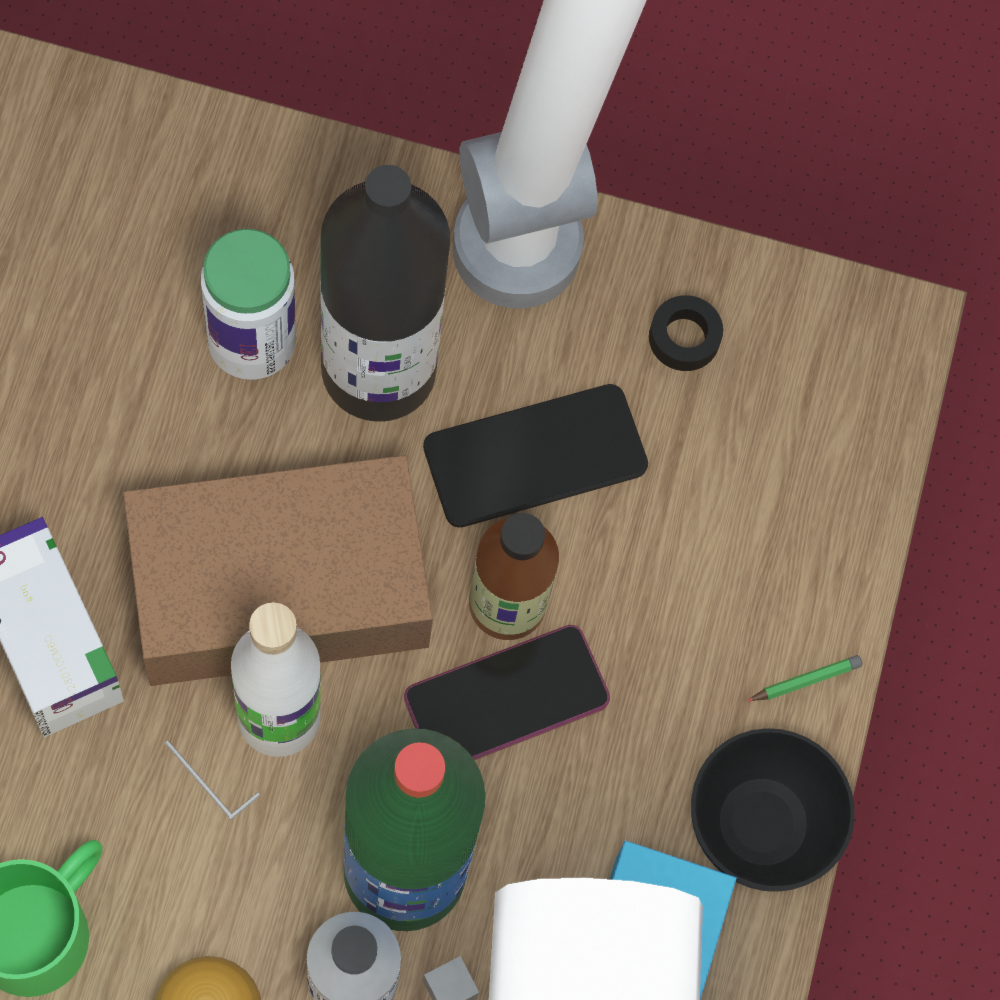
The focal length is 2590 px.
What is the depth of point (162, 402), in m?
1.95
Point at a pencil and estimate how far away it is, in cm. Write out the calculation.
Position in the image: (808, 678)
Edges: (747, 700), (860, 660)
Apparent span = √((860 - 747)² + (700 - 660)²) = 120 px
Physical span ≈ 9.0 cm
Depth = focal length · physical span / apparent span = 2590 · 9.0 / 120 = 194.2 cm
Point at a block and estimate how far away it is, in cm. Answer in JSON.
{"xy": [451, 982], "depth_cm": 179.5}
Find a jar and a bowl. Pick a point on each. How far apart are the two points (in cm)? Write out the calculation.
Jar: at (249, 304), depth ≈ 183.7 cm
Bowl: at (772, 809), depth ≈ 187.5 cm
Offset in the image plane ≈ 52.2 cm
Depth offset = 187.5 - 183.7 = 3.8 cm
Total distance = √(offset in the image plane² + depth offset²) = √(52.2² + 3.8²) = 52.3 cm
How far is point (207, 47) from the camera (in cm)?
311.4
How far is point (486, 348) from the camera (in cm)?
198.6
